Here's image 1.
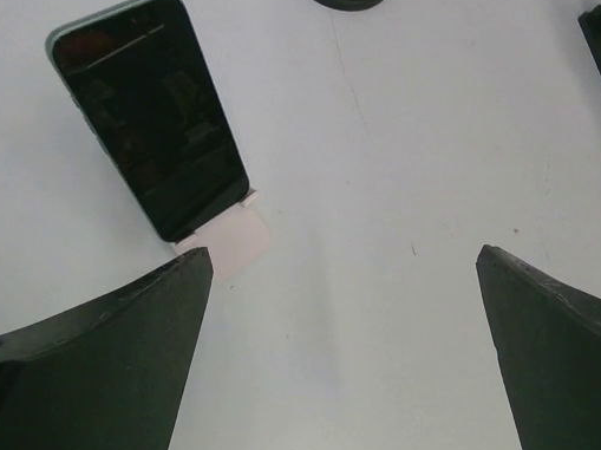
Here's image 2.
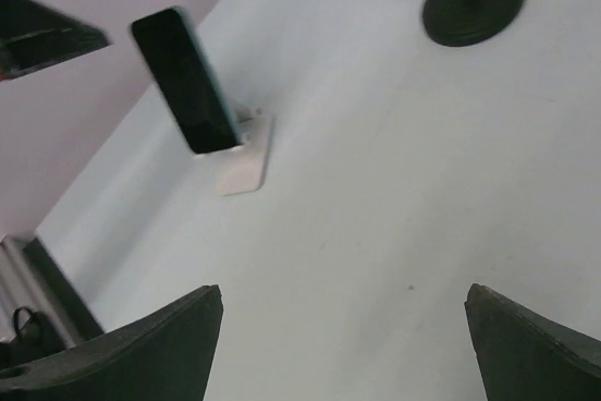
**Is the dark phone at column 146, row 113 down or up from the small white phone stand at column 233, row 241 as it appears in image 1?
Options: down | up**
up

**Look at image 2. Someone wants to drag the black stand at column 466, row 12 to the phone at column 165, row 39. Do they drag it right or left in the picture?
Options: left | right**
left

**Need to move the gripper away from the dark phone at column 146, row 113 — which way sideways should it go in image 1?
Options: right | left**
right

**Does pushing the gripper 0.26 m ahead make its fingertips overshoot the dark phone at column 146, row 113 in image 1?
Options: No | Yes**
Yes

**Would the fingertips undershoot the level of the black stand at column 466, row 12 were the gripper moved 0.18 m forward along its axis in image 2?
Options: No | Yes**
Yes

